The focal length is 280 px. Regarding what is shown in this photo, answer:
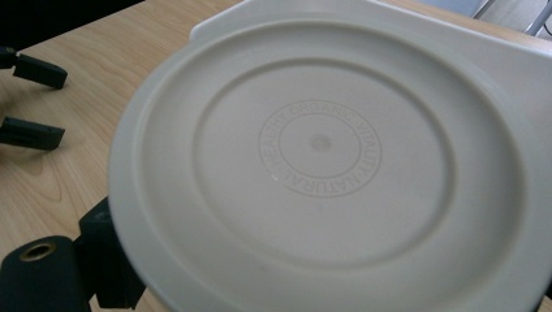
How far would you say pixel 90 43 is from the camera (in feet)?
1.21

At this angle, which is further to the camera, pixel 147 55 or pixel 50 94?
pixel 147 55

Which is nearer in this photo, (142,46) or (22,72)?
(22,72)

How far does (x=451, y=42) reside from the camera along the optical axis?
20.1cm

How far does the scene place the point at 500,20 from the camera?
4.636 feet

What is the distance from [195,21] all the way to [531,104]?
0.39m

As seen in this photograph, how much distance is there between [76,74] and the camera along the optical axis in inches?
12.89

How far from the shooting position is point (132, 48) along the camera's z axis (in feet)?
1.17

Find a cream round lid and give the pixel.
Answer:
[319,170]

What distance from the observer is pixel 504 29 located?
0.36 metres

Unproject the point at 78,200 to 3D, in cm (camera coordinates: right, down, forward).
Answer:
(-15.6, 3.6, 22.2)

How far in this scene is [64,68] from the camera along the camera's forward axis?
1.103 feet

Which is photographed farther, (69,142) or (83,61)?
(83,61)

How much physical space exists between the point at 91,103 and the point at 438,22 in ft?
1.07

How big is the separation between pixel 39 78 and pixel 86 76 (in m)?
0.04

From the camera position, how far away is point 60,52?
1.175ft

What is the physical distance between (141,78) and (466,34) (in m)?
0.31

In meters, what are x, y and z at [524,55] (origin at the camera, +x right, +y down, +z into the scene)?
(0.160, -0.065, 0.181)
